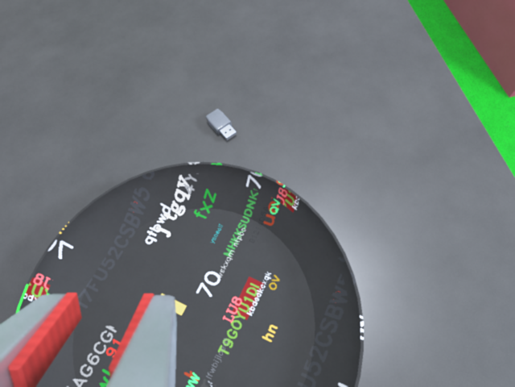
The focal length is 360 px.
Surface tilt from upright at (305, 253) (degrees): 52°
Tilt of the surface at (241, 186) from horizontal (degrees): 45°
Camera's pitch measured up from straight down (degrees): 26°
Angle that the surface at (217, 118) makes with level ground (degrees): 0°
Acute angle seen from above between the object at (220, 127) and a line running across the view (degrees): 53°
